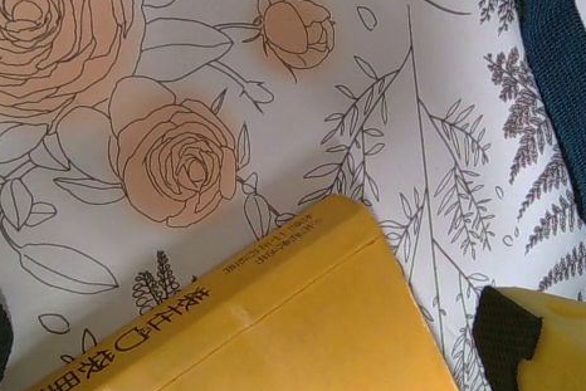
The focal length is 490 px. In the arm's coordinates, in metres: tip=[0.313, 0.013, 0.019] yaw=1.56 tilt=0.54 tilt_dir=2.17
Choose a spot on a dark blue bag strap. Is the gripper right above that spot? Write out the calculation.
Dark blue bag strap: pixel (562, 58)
Where the gripper would land: (227, 304)
Error right in the picture ≈ 0.117 m
Error up in the picture ≈ 0.046 m
Picture right, in the arm's axes = (cos(yaw), sin(yaw)) = (cos(1.56), sin(1.56)) = (0.011, 1.000)
Picture up, in the arm's axes = (-sin(yaw), cos(yaw)) = (-1.000, 0.011)
Move = error right × picture right + error up × picture up = 0.117 × (0.011, 1.000) + 0.046 × (-1.000, 0.011) = (-0.045, 0.118) m
Goal = tip + move = (0.313, 0.013) + (-0.045, 0.118) = (0.268, 0.131) m
Length of the move = √((-0.045)² + 0.118²) = 0.126 m
Lined up (within 0.02 m)? 0.126 ≥ 0.02, so no
